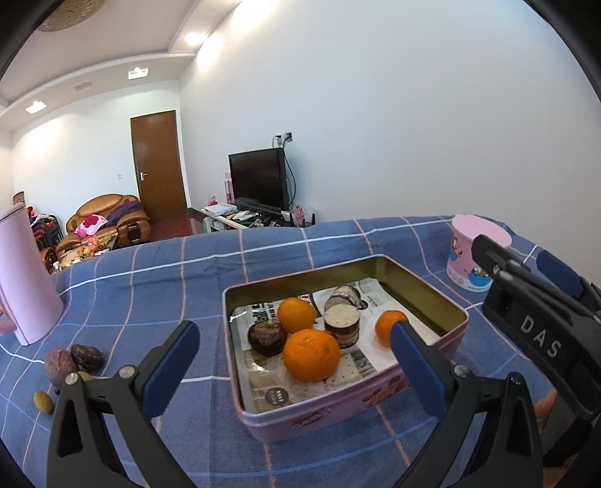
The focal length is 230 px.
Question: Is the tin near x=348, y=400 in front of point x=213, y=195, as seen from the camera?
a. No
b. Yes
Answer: b.

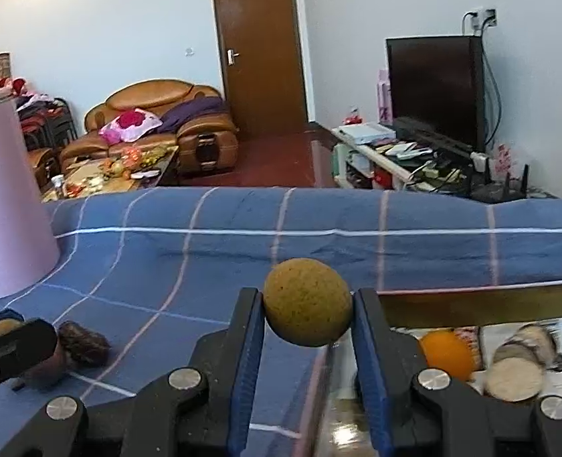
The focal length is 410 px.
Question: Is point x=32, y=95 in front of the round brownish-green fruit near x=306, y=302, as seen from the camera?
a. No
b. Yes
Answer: a.

